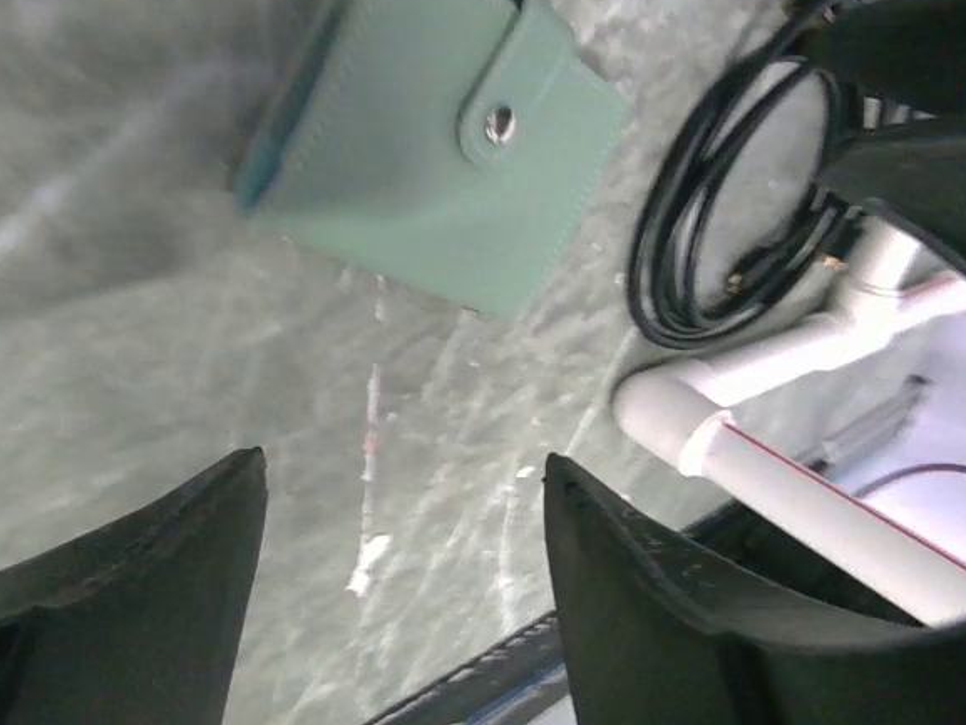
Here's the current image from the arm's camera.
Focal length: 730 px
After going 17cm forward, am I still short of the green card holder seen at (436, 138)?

No.

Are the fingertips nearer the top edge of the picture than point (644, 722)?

Yes.

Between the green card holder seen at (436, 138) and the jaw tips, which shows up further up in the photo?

The green card holder seen at (436, 138).

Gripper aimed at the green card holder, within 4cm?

Yes.

